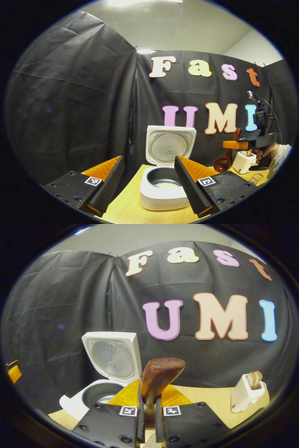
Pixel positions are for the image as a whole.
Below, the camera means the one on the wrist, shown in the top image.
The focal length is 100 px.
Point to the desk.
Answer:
(125,208)

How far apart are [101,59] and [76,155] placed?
645 mm

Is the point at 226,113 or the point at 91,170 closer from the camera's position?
the point at 91,170

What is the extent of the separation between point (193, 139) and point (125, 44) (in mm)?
1033

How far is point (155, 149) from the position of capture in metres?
0.440

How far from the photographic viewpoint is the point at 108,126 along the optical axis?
2.051ft

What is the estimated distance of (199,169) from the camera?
0.089 meters

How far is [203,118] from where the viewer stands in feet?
2.335

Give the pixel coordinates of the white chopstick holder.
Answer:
(244,161)

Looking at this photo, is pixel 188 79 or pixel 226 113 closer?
pixel 226 113

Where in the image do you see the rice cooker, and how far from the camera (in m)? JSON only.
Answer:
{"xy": [164, 180], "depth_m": 0.408}

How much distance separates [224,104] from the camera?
2.186 feet

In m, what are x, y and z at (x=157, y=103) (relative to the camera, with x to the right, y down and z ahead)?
(0.069, -0.084, 0.888)

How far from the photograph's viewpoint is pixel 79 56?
1.079 feet

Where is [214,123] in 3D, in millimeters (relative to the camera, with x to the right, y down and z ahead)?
(530, 100, 676)

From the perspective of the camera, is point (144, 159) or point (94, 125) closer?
point (94, 125)

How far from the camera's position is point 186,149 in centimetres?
42.1

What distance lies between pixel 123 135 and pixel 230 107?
93.5 cm

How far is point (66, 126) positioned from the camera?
328 millimetres

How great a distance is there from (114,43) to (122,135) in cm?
84.2
